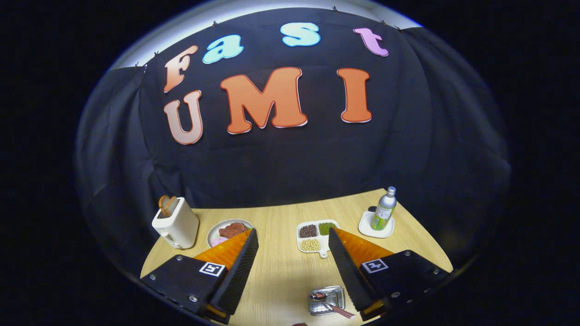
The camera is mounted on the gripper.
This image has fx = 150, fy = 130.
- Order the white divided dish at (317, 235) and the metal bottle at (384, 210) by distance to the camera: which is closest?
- the metal bottle
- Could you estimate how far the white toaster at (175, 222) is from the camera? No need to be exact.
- 377 millimetres
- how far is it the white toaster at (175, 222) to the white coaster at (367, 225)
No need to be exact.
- 687 millimetres
